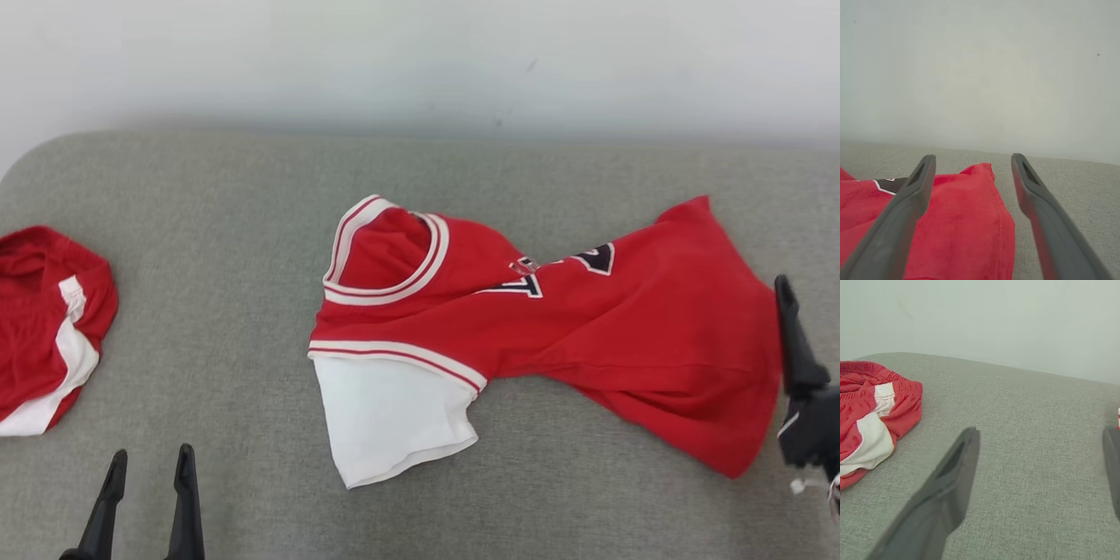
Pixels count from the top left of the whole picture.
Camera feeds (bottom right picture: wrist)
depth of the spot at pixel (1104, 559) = 19.7 cm
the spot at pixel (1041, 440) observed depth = 30.3 cm
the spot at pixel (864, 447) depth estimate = 25.9 cm
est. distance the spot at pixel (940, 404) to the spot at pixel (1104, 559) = 23.9 cm
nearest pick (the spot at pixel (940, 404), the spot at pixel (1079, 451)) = the spot at pixel (1079, 451)
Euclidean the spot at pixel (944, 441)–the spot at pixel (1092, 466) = 14.4 cm
